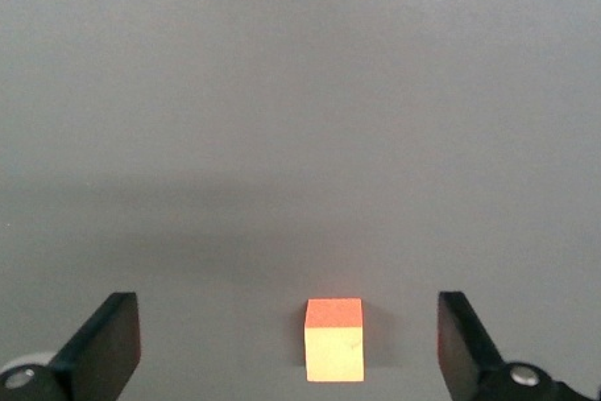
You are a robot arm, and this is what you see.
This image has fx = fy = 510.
<question>How wide is the orange block where the fingers would close on it?
A: 5.0 inches B: 2.3 inches</question>
<answer>B</answer>
<question>From end to end, how long is the orange block?
A: 3.3 inches B: 4.9 inches</question>
<answer>A</answer>
